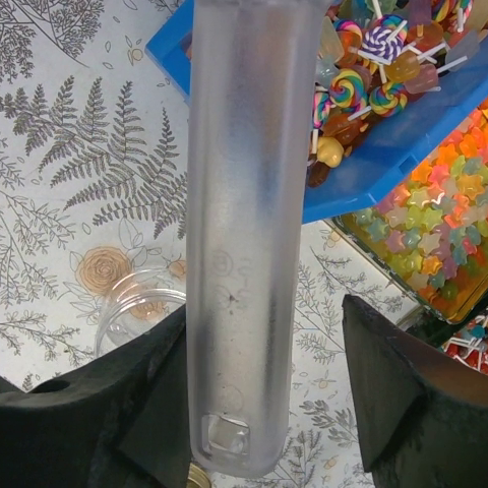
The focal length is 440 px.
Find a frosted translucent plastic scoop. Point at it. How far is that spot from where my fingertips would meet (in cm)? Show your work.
Where the fingertips would meet: at (275, 303), depth: about 14.9 cm
Frosted translucent plastic scoop: at (256, 36), depth: about 9.6 cm
Ahead = object depth - fingertip depth = 9.6 - 14.9 = -5.3 cm
Right of the fingertips: about -0.4 cm
Down from the fingertips: about -6.5 cm
Total distance = sqrt(ahead^2 + right^2 + down^2) = sqrt((-5.3)^2 + (-0.4)^2 + (-6.5)^2) = 8.4 cm
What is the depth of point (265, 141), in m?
0.101
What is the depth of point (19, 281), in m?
0.321
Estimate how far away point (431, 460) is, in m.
0.062
